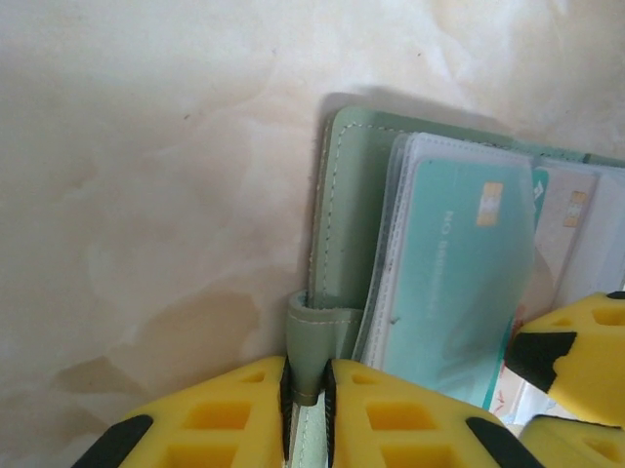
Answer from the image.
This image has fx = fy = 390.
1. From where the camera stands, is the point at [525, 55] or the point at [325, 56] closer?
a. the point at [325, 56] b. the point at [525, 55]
a
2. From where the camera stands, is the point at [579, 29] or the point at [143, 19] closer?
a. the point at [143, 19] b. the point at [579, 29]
a
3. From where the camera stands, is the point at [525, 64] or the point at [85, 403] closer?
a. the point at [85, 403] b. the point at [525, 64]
a
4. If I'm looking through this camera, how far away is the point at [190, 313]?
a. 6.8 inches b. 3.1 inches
b
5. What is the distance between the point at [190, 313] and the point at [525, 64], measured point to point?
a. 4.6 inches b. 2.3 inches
a
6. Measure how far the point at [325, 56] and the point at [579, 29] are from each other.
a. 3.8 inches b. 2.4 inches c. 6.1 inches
a
